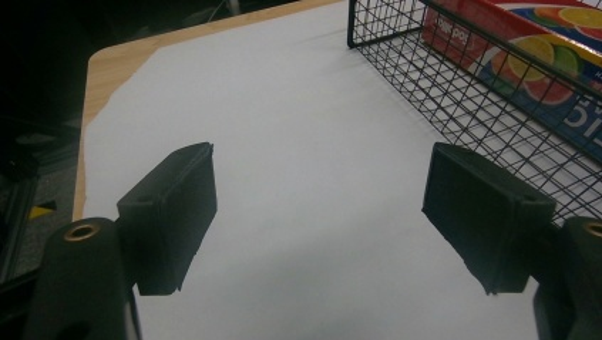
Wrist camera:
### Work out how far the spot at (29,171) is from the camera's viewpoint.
1043 millimetres

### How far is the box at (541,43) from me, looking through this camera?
198 millimetres

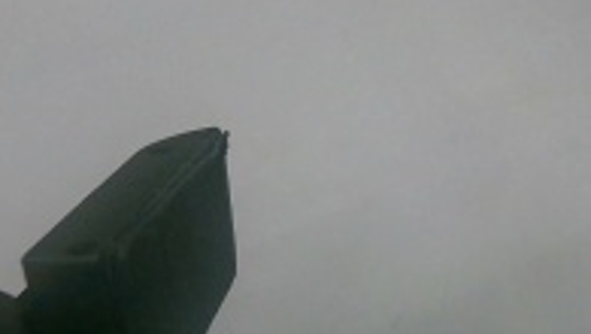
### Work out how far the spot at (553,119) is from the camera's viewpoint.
173 millimetres

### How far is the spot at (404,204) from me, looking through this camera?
163 millimetres

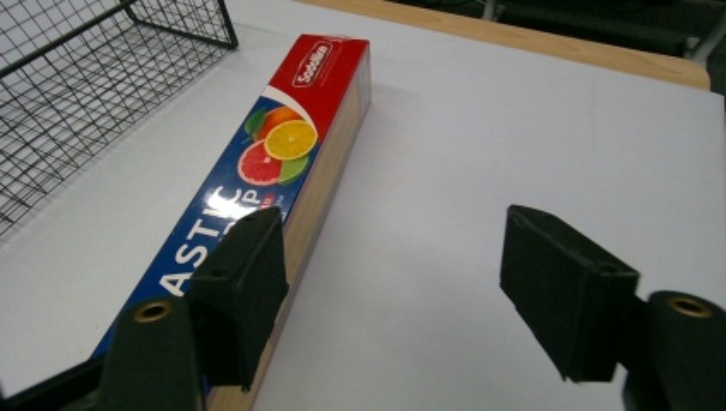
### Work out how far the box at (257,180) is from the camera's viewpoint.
188 millimetres

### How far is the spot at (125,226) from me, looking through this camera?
242 millimetres

